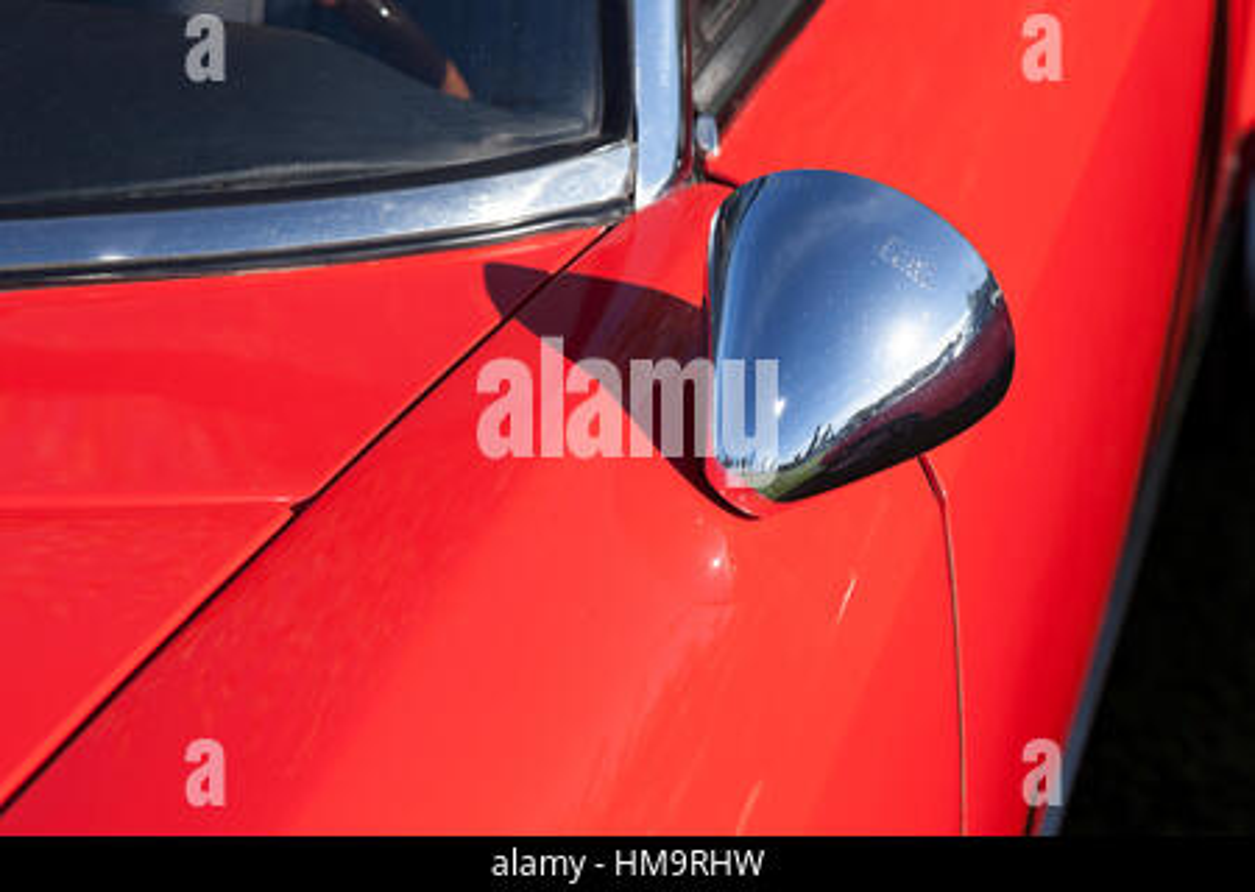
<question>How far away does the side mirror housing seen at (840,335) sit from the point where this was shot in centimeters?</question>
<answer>85.9 centimeters</answer>
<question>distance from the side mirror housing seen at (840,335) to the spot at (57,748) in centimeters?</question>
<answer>29.5 centimeters</answer>
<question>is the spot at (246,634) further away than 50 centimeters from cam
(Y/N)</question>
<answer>Y</answer>
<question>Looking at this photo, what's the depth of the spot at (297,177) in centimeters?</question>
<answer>102.5 centimeters</answer>
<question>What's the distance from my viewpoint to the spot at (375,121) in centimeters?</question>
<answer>103.1 centimeters</answer>
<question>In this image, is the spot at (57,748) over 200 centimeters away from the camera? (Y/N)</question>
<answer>N</answer>
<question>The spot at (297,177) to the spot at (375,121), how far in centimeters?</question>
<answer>4.0 centimeters</answer>
